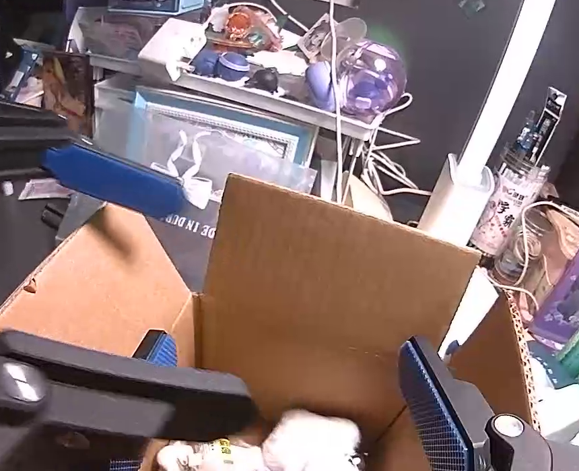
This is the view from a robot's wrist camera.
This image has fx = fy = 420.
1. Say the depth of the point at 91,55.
40.6 centimeters
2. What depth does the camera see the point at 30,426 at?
4.9 centimeters
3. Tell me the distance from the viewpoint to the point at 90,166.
13.8 centimeters
